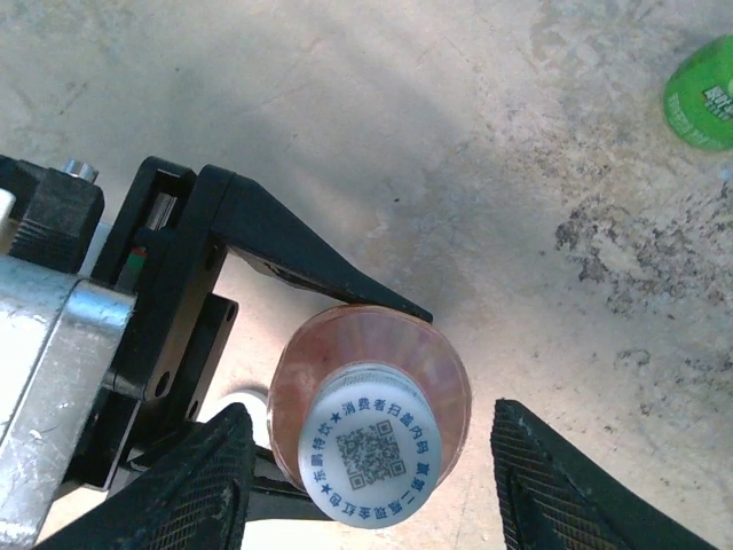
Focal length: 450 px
Q1. Sorting the white cap near <370, 455> and the green bottle near <699, 92> by pixel x in descending order, which comes first, the white cap near <370, 455> or the green bottle near <699, 92>?
a: the white cap
b: the green bottle
A1. b

Q2. Which direction, left or right in the image, do you nudge the green bottle near <699, 92> to move it farther from the white cap near <370, 455>?
a: left
b: right
A2. b

